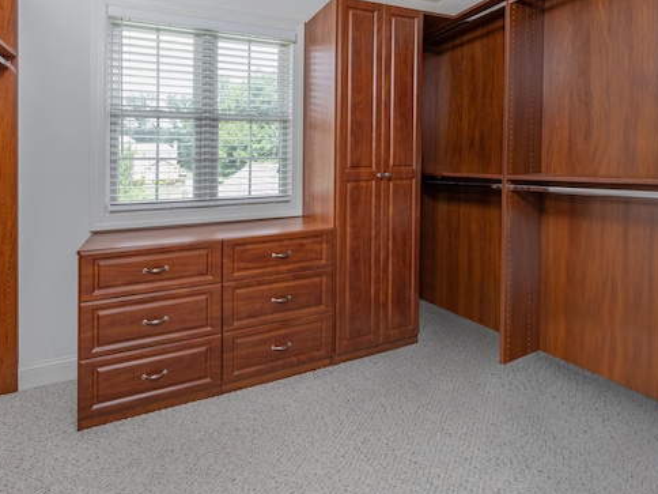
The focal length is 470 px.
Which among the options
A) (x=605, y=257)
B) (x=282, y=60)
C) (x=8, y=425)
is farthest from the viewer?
(x=282, y=60)

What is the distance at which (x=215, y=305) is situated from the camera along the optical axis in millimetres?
2514

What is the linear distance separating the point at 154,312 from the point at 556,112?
2.66 m

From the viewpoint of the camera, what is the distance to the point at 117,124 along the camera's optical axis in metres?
2.80

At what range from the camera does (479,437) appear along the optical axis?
7.27 feet

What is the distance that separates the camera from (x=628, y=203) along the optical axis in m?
2.61

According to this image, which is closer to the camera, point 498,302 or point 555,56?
point 555,56

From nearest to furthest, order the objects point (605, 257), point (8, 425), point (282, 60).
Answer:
point (8, 425) < point (605, 257) < point (282, 60)

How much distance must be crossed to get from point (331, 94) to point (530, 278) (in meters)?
1.75

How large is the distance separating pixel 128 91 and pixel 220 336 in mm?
1603

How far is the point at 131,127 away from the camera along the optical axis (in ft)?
9.32

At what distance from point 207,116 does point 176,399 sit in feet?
5.85

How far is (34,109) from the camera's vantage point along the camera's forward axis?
2.54 meters

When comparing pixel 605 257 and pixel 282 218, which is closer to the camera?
pixel 605 257

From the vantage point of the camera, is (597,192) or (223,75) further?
(223,75)

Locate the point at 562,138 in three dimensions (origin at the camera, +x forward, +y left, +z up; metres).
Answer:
(2.95, -1.43, 0.67)

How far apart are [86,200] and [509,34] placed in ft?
8.91

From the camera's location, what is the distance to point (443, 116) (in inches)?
155

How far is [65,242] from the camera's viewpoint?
268 centimetres

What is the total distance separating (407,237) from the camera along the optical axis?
10.6 ft

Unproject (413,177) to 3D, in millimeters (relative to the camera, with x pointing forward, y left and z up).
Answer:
(3208, -573, 473)

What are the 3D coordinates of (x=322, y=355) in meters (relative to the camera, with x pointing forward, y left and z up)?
(2.94, 0.04, -0.68)

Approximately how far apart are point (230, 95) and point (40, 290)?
1.71 meters
